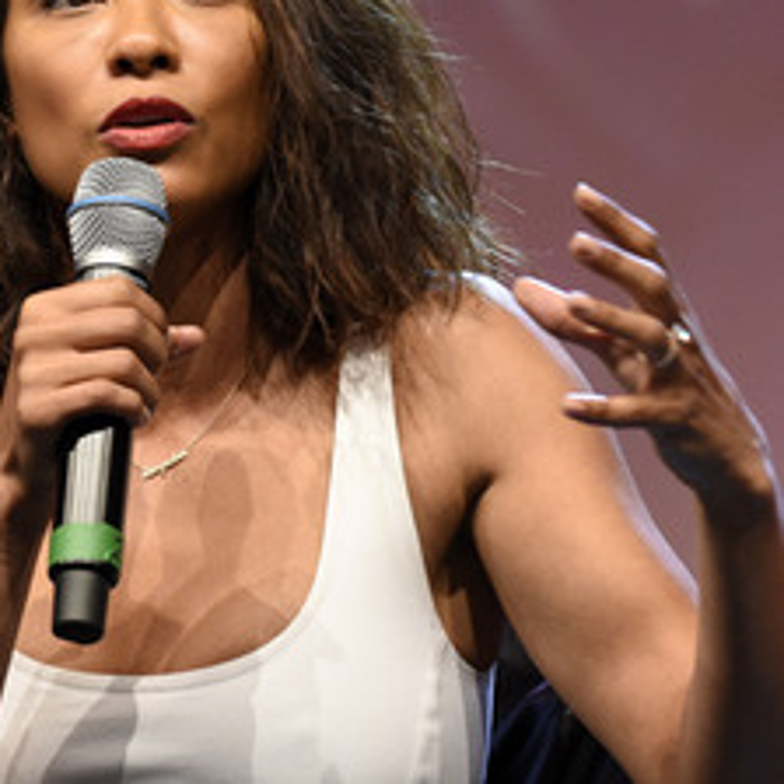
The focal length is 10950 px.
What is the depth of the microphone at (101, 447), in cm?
535.0
